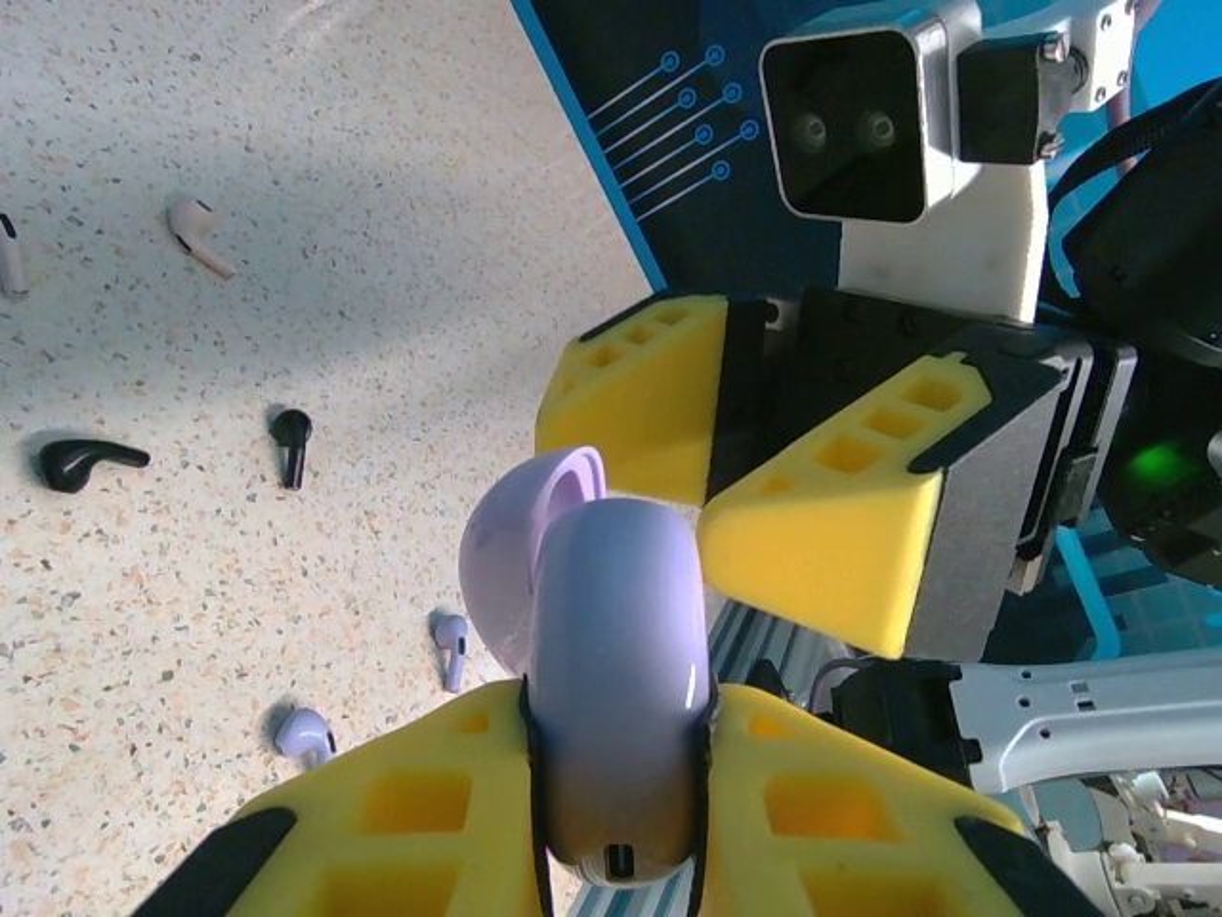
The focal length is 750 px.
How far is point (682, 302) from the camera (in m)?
0.19
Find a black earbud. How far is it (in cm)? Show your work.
Pixel: (291, 428)
Endpoints: (290, 409), (290, 488)
Size in pixels = 488 - 409 = 79 px
Real size ≈ 3.1 cm
Depth = focal length × real size / size in pixels = 750 × 3.1 / 79 = 29.4 cm
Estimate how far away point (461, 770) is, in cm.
7.0
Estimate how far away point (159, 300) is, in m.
0.28
